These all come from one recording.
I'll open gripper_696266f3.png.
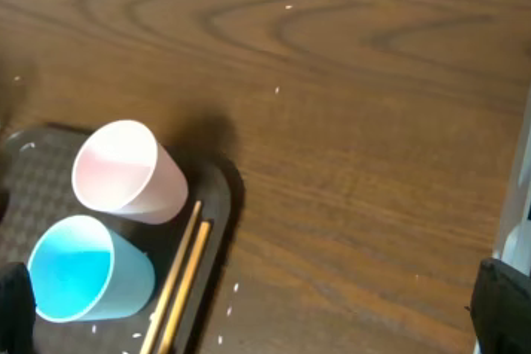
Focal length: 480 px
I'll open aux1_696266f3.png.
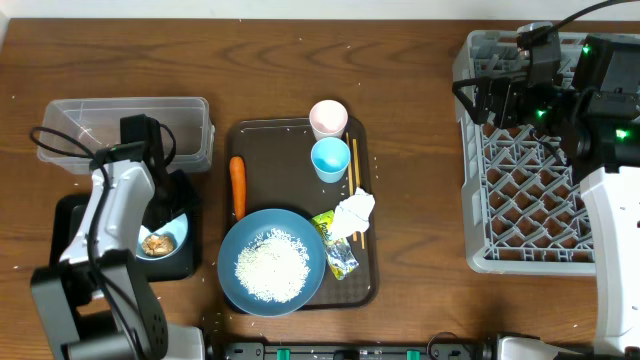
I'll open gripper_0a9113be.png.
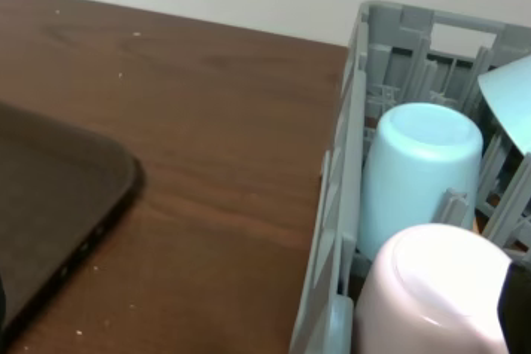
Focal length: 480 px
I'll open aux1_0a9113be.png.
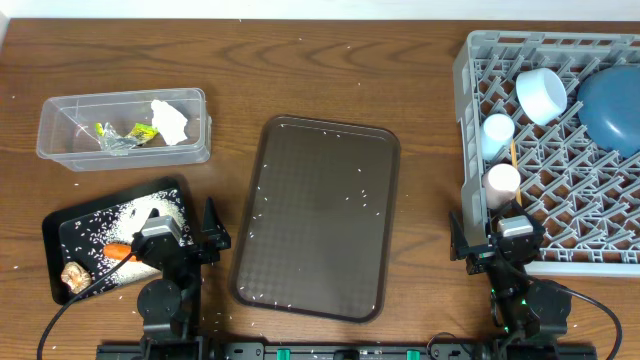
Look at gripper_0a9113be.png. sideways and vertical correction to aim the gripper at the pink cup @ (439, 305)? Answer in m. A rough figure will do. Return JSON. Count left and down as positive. {"left_m": -0.06, "down_m": 0.06}
